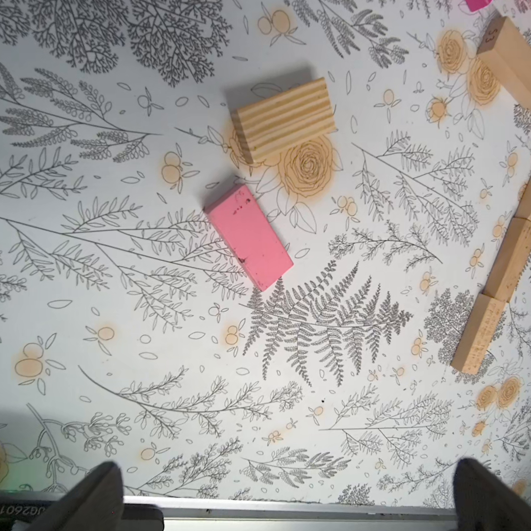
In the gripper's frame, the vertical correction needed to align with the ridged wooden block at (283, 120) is 0.077 m up.
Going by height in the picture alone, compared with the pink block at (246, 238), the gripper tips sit lower.
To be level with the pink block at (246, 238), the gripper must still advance 0.138 m.
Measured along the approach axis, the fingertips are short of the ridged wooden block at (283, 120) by 0.159 m.
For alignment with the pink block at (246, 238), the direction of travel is left.
